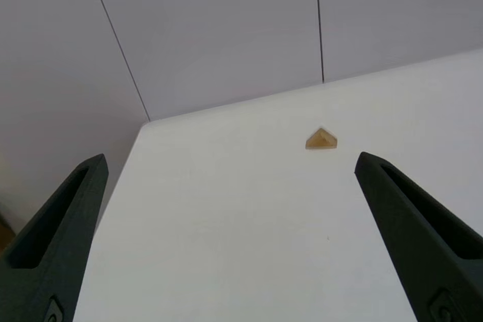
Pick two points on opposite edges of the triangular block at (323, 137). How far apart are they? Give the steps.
Actual span ≈ 4.1 cm
Edges: (308, 138), (335, 137)
Apparent span = √((335 − 308)² + (138 − 137)²) = 27 px
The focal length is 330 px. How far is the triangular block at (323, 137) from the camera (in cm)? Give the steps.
Depth = focal length × actual span ÷ apparent span = 330 × 4.1 ÷ 27 = 50.1 cm
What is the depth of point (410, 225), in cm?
9.1
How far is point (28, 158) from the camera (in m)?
0.864
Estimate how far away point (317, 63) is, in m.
0.688
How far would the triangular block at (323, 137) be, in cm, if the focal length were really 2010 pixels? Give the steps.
Depth = focal length × actual span ÷ apparent span = 2010 × 4.1 ÷ 27 = 305.2 cm
